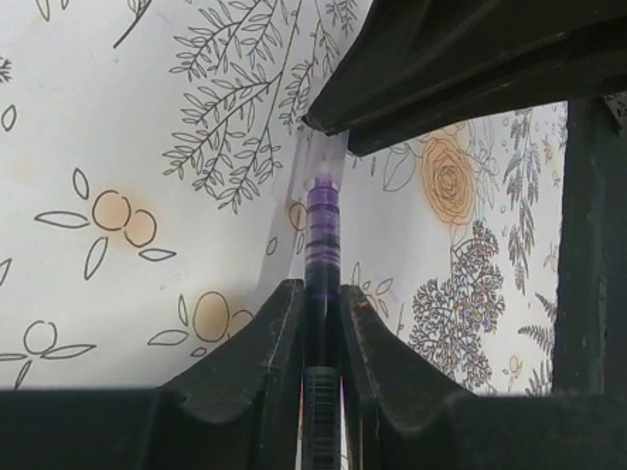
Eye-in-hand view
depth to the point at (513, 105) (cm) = 13.7
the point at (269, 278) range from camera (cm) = 15.9
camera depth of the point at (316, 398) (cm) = 12.6
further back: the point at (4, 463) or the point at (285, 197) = point at (285, 197)
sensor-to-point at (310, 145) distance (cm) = 17.7
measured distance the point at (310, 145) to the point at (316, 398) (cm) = 8.3
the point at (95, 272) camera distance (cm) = 12.5
